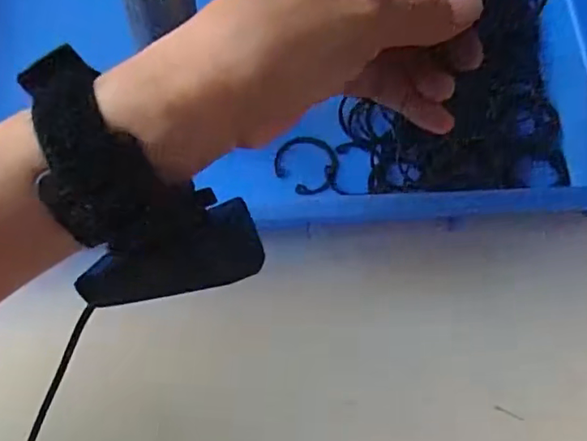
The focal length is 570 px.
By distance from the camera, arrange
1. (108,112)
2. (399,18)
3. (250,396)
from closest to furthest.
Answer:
1. (108,112)
2. (399,18)
3. (250,396)

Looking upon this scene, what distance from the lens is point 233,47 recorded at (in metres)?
0.174

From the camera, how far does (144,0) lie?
9.04 inches

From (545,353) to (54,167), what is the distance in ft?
0.894

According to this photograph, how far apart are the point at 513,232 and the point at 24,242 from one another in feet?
0.851

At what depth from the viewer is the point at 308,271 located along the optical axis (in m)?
0.323

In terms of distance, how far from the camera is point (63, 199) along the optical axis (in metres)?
0.177

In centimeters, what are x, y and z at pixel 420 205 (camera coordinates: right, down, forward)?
(7.3, -0.9, 33.0)

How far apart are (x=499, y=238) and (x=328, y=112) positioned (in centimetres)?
12.4

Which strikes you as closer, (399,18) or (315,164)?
(399,18)

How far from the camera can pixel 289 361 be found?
1.023ft

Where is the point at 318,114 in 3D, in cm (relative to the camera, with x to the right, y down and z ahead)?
(1.5, -6.3, 34.2)

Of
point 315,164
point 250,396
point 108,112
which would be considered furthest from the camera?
point 315,164

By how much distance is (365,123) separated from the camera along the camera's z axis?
0.338 metres

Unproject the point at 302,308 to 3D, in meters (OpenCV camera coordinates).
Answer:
(0.005, 0.049, 0.320)

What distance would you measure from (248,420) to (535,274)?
182mm

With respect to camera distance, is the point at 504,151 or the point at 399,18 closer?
the point at 399,18

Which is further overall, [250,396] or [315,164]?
[315,164]

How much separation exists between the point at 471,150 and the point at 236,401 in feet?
0.642

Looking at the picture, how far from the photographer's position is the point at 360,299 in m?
0.322

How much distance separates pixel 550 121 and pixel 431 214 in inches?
3.85

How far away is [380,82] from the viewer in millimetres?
240

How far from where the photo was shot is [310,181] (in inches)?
13.08
